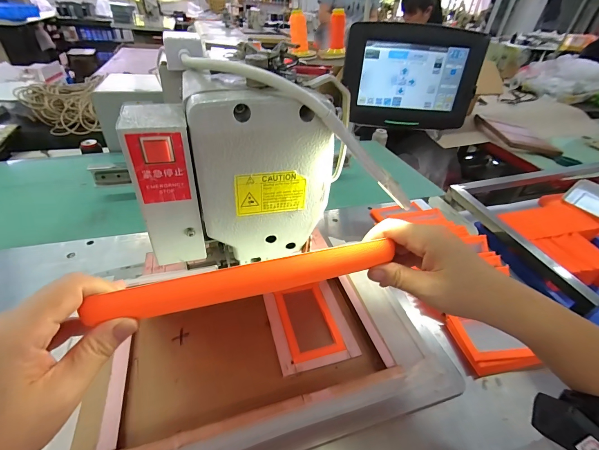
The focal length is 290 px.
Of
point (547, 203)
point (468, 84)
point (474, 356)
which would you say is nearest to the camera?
point (474, 356)

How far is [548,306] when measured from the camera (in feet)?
0.720

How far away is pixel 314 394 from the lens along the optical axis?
11.01 inches

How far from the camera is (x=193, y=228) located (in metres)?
0.247

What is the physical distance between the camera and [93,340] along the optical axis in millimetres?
182

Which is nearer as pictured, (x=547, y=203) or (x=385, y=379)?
(x=385, y=379)

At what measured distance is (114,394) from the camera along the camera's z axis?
0.268 metres

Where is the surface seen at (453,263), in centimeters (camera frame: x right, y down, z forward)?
(12.6, 3.2, 23.4)

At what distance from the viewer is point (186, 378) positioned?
29.7 cm

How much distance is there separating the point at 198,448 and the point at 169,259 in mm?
162

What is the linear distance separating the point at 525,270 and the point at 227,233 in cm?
69.3

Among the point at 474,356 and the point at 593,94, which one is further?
the point at 593,94

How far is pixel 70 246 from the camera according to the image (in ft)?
1.397

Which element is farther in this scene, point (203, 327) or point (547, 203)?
point (547, 203)

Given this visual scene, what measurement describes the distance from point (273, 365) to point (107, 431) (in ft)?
0.507

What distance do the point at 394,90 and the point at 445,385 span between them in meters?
0.400

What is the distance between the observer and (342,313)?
0.366 m

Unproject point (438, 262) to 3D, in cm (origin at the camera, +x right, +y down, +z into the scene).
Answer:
(11.4, 3.1, 23.6)

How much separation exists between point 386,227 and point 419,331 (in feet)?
0.583

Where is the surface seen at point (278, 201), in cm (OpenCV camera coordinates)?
(-1.8, -2.0, 24.6)

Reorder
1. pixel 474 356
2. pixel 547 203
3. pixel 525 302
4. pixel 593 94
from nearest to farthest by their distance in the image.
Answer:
1. pixel 525 302
2. pixel 474 356
3. pixel 547 203
4. pixel 593 94

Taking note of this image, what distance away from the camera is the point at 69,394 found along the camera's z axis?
16.6 centimetres

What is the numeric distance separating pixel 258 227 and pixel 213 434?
0.186 m
